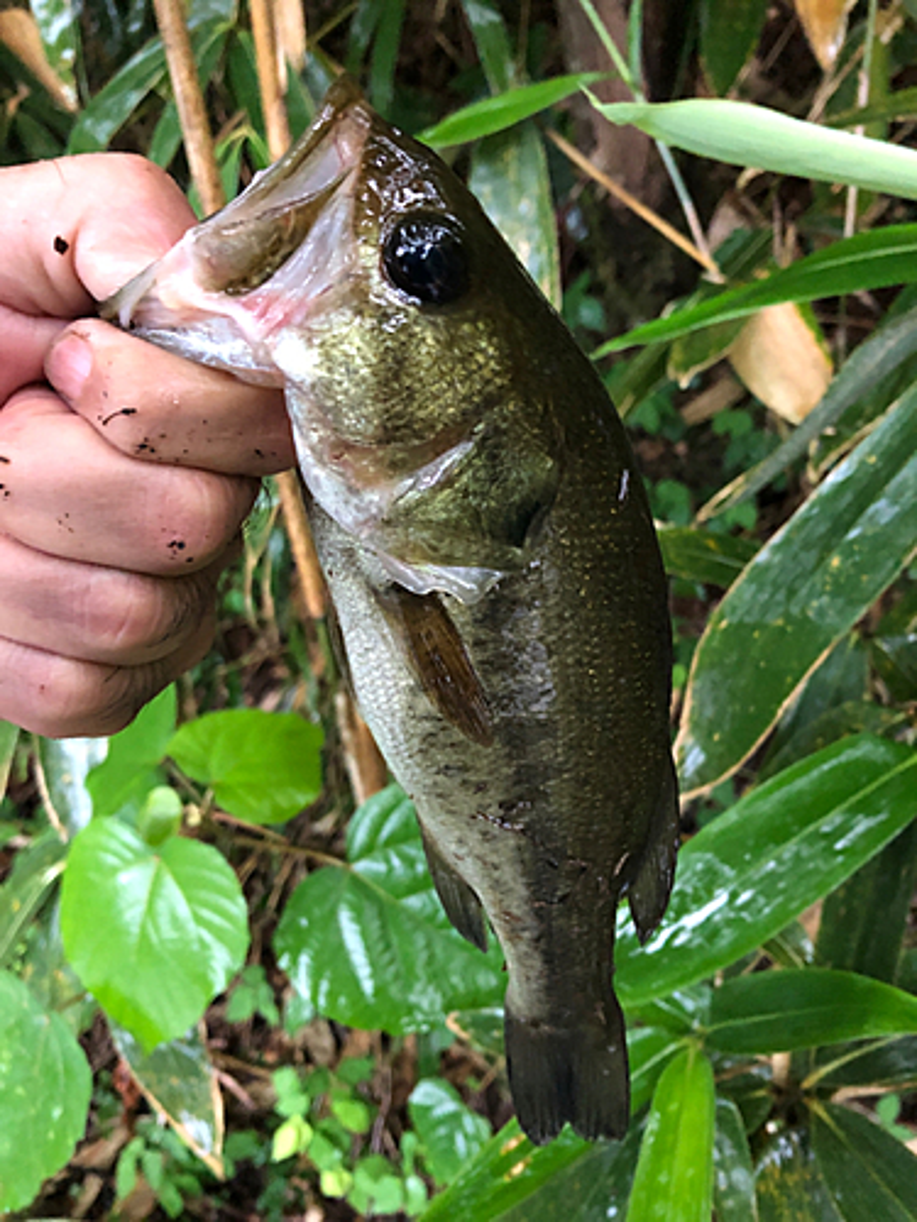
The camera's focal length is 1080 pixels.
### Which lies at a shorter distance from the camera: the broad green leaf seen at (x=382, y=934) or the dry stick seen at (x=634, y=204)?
the broad green leaf

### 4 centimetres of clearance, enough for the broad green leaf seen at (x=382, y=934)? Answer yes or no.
no

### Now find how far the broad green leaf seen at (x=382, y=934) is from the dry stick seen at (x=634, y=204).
10 inches

